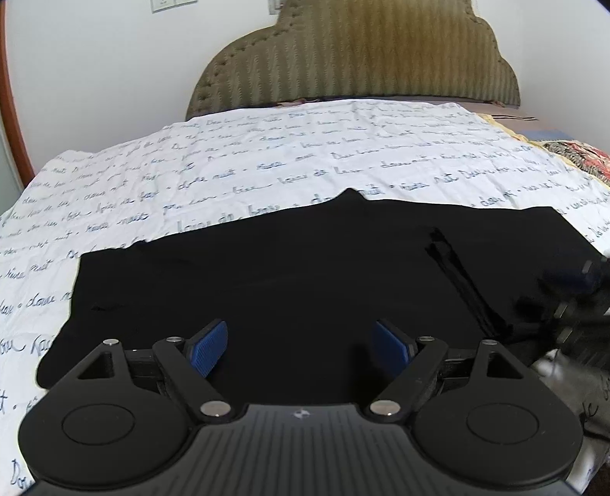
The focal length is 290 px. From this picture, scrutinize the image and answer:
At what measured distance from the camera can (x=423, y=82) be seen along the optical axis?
121.3cm

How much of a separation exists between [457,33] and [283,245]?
65.52 inches

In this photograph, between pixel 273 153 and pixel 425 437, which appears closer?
pixel 425 437

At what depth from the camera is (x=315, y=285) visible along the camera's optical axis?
0.214 metres

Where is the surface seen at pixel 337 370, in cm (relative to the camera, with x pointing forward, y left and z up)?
(16.0, -1.9, -7.2)

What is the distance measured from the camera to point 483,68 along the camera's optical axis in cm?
125.2

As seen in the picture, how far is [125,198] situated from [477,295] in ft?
1.540

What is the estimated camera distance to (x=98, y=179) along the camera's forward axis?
0.463 meters

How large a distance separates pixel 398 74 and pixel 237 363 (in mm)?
1426

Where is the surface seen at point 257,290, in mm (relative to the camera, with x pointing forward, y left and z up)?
(212, 35, -31)

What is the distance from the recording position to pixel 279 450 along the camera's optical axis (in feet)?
0.155

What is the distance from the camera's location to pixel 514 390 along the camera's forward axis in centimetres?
5.7

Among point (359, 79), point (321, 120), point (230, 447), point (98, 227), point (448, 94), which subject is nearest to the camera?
point (230, 447)

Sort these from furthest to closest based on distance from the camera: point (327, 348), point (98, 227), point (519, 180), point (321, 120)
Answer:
1. point (321, 120)
2. point (519, 180)
3. point (98, 227)
4. point (327, 348)

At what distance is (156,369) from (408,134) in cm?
58.9

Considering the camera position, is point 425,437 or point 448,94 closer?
point 425,437

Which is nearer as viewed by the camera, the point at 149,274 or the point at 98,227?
the point at 149,274

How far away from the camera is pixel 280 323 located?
0.188 metres

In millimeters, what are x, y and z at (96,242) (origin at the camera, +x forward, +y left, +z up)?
(296, 261, 9)

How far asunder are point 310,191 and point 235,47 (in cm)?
91.1

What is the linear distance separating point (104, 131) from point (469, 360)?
4.258ft

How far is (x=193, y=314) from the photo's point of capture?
19.4cm

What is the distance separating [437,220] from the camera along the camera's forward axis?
0.276 metres
